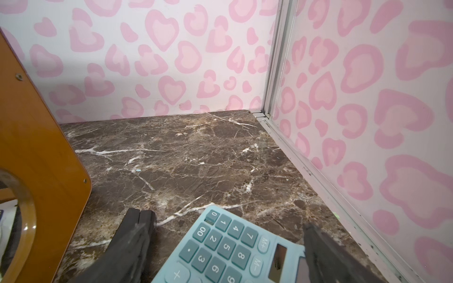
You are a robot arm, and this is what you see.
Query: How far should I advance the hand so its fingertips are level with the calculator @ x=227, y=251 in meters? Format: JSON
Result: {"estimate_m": 0.035}
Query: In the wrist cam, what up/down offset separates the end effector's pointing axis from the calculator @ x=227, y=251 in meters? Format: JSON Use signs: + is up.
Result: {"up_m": -0.077}
